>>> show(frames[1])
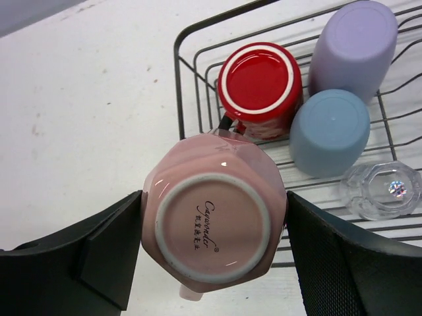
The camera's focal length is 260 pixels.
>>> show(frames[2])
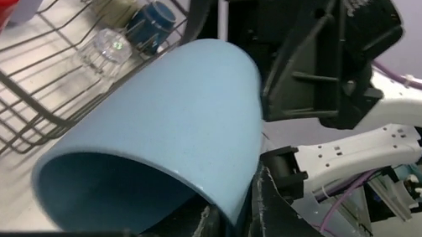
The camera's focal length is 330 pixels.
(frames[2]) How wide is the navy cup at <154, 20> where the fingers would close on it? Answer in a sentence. Edge to edge, the navy cup at <154, 20> spans 9.0 centimetres.
